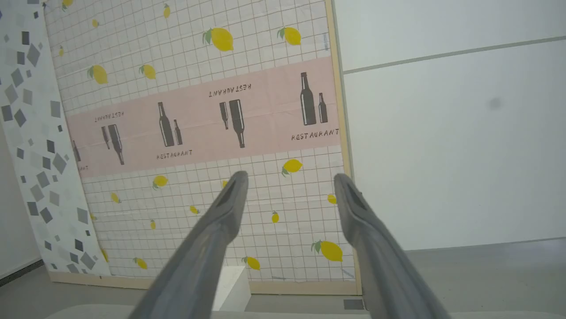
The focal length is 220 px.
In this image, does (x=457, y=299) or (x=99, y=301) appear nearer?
(x=457, y=299)

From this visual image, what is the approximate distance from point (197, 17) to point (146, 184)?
0.738 metres

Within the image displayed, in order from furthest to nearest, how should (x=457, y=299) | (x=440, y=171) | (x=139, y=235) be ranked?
1. (x=139, y=235)
2. (x=440, y=171)
3. (x=457, y=299)

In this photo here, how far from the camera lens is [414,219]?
94.7 cm

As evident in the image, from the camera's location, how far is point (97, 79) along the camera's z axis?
94.9 centimetres

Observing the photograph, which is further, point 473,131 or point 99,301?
point 99,301

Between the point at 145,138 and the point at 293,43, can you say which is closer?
the point at 293,43

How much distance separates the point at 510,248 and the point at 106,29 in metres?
1.962

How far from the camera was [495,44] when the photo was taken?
82.1 cm

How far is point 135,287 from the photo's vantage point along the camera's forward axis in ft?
3.693

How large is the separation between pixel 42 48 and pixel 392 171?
1736 millimetres

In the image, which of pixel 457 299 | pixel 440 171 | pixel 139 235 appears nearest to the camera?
pixel 457 299

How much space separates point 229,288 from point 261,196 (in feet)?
1.195

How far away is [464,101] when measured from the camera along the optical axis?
0.856m

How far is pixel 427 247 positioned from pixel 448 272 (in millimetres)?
119

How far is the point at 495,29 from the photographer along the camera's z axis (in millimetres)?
811

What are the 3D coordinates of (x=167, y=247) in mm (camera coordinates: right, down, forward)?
(-552, 419, 1025)

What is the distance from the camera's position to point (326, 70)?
76.7 cm

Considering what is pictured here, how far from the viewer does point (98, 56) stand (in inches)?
36.69

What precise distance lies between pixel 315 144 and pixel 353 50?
0.454 meters

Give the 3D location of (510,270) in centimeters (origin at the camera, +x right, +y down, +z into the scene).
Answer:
(91.2, 45.1, 84.0)

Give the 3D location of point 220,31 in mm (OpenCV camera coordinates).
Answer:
(-238, -481, 818)

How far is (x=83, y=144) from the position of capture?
101.8cm
